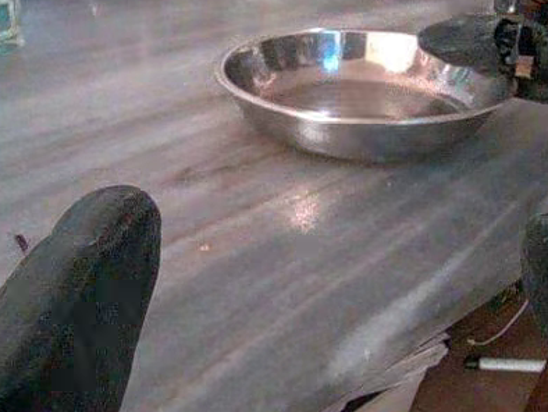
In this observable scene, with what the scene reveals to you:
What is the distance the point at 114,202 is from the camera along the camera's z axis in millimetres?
92

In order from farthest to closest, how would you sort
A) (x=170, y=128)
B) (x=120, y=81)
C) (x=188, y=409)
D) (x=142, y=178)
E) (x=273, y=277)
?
(x=120, y=81) → (x=170, y=128) → (x=142, y=178) → (x=273, y=277) → (x=188, y=409)

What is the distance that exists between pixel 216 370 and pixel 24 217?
114mm

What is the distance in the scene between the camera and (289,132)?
276 millimetres

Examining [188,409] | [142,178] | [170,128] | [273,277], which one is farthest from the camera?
[170,128]

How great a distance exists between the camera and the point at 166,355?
18.0 cm

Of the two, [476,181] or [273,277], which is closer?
[273,277]

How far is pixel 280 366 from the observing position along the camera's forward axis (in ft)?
0.585

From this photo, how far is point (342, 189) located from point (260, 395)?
0.399ft

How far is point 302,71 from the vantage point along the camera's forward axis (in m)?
0.357

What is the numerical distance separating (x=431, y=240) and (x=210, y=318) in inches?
3.98

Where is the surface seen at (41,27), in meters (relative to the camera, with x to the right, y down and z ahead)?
(-0.187, -0.144, 0.460)

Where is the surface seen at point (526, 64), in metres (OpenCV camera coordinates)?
(0.132, -0.074, 0.286)

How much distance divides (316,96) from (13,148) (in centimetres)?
17.0

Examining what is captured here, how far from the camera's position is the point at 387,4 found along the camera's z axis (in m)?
0.610

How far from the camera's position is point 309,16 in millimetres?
546

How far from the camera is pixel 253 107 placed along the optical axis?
0.904 ft

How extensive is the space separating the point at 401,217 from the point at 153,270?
16.7 centimetres

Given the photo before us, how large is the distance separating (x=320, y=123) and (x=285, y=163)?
33mm

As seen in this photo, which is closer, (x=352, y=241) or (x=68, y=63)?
(x=352, y=241)

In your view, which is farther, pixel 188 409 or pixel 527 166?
pixel 527 166

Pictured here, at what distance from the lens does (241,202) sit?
25.2 cm

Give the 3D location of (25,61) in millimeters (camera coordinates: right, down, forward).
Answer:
(-168, -98, 389)
